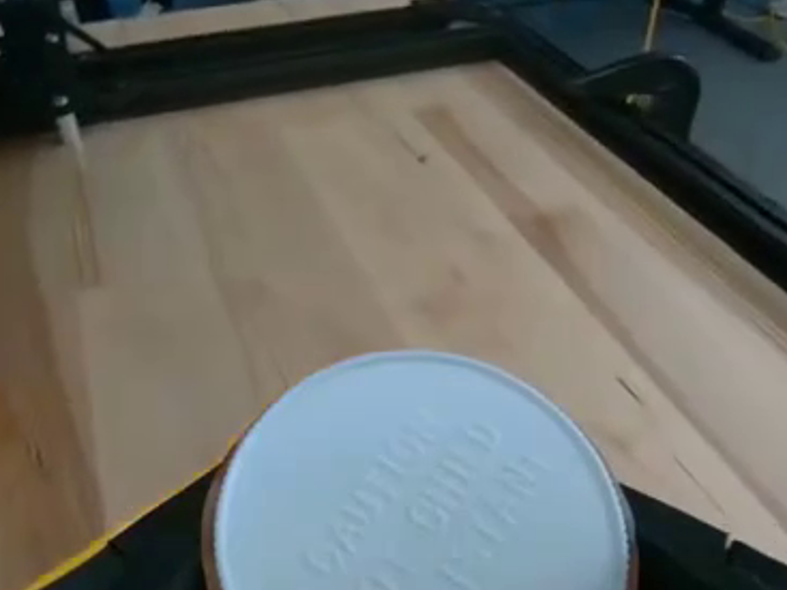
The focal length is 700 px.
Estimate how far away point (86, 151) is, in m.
0.43
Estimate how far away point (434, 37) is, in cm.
51.3
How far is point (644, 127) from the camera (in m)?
0.42
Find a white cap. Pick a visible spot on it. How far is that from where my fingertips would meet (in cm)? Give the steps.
Where the fingertips would meet: pixel (410, 482), depth ≈ 10.9 cm
White cap: pixel (423, 522), depth ≈ 6.9 cm
Forward = object depth - fingertip depth = 6.9 - 10.9 = -4.0 cm
Right of the fingertips ≈ -0.3 cm
Down from the fingertips ≈ -0.3 cm
Distance = √(forward² + right² + down²) = √((-4.0)² + (-0.3)² + (-0.3)²) = 4.0 cm
